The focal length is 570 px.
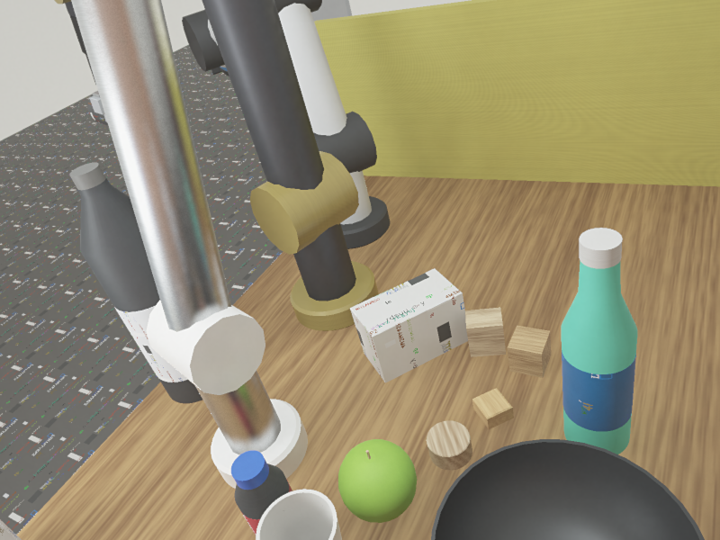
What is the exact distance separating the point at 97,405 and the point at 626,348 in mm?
1610

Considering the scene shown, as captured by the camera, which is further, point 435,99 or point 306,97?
point 435,99

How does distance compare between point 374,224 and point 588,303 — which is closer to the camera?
point 588,303

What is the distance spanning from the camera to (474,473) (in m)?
0.484

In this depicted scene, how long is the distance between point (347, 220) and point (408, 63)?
0.935 ft

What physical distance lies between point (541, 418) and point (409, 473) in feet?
0.536

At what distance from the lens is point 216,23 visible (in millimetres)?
576

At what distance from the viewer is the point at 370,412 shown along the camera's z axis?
64.4 centimetres

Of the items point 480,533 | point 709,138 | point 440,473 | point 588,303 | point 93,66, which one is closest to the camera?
point 93,66

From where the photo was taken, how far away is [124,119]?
1.341 ft

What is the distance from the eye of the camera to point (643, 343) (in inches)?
25.02

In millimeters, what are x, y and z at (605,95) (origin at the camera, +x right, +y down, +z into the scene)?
(362, -257, 837)

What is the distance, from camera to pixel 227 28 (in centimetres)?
57.3

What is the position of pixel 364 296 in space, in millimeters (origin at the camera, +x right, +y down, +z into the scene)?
(5, 36, 765)

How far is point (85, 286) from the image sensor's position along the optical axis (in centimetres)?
227.9

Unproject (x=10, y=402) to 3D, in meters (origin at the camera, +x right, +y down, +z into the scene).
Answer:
(-1.099, 0.417, 1.784)

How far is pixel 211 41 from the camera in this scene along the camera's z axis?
0.943m

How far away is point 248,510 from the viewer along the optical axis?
486 millimetres

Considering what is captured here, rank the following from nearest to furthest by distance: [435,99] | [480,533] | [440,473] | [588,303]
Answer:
[588,303], [480,533], [440,473], [435,99]

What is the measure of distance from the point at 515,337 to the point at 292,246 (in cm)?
28.6

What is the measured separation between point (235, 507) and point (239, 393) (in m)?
0.133

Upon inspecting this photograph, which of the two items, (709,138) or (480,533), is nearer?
(480,533)

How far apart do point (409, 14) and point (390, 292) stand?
0.482 meters
